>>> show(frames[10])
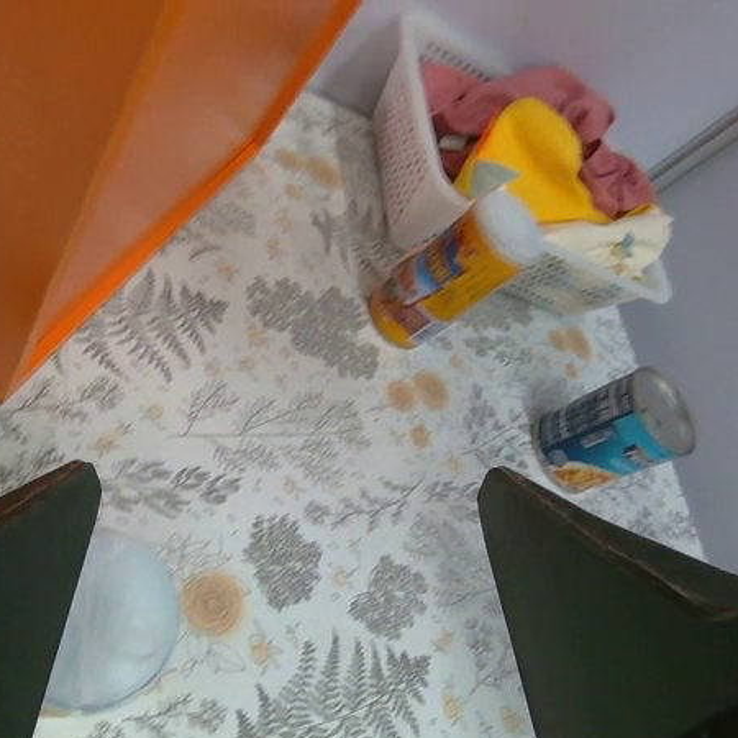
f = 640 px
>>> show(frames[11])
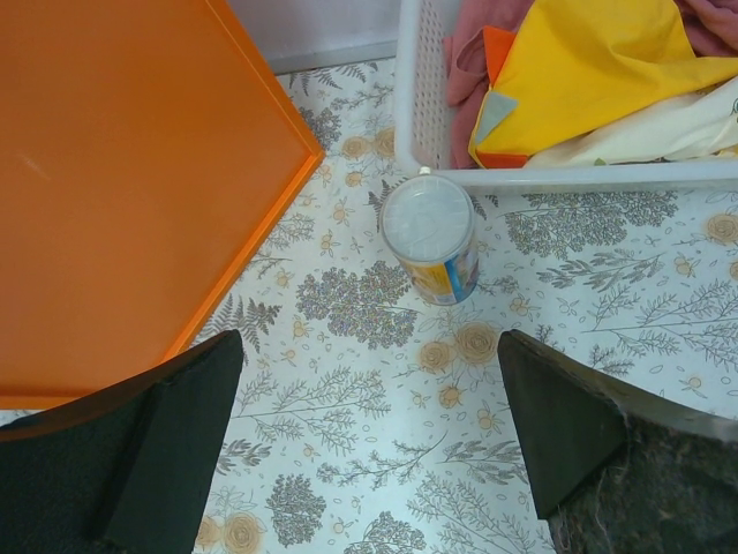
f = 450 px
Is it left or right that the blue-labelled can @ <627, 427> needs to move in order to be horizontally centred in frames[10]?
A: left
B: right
A
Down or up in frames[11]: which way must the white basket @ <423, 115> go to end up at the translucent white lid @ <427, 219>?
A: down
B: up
A
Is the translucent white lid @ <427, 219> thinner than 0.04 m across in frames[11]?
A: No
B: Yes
A
